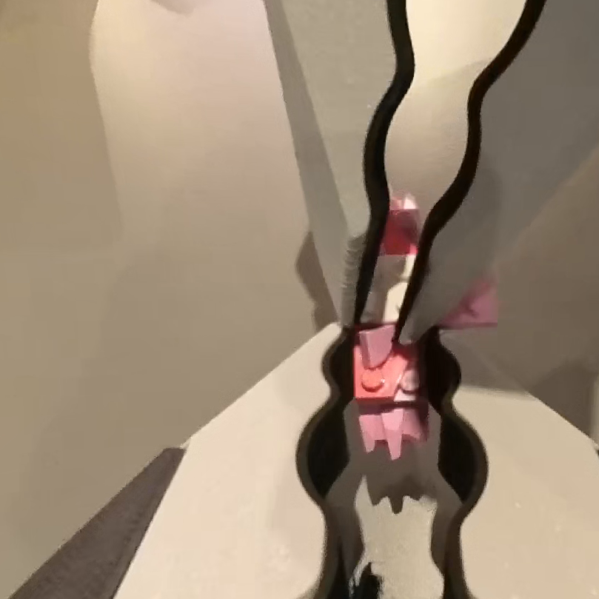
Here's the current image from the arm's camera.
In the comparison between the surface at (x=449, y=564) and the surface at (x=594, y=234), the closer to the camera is the surface at (x=449, y=564).
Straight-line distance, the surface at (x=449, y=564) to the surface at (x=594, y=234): 15.0 cm.
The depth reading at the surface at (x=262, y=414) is 10.4 cm.
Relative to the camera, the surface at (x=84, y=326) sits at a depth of 21.1 cm.
